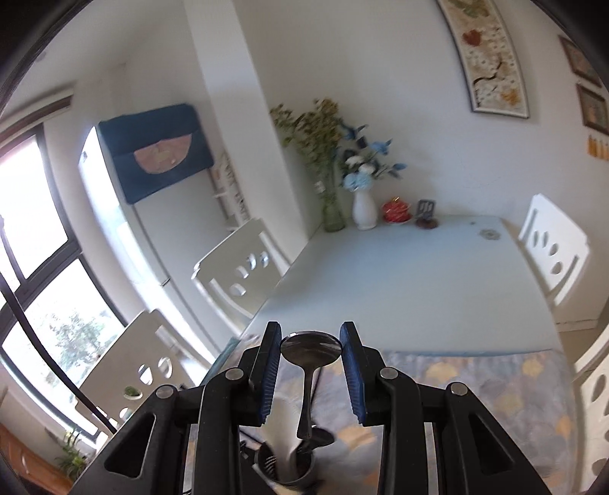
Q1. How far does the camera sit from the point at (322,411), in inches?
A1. 13.6 in

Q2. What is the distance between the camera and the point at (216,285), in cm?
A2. 66.0 cm

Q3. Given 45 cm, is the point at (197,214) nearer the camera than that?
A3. No

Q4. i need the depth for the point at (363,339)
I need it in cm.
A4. 46.3 cm

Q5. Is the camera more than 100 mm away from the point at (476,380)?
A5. Yes

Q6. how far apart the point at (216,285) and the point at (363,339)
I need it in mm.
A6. 442 mm

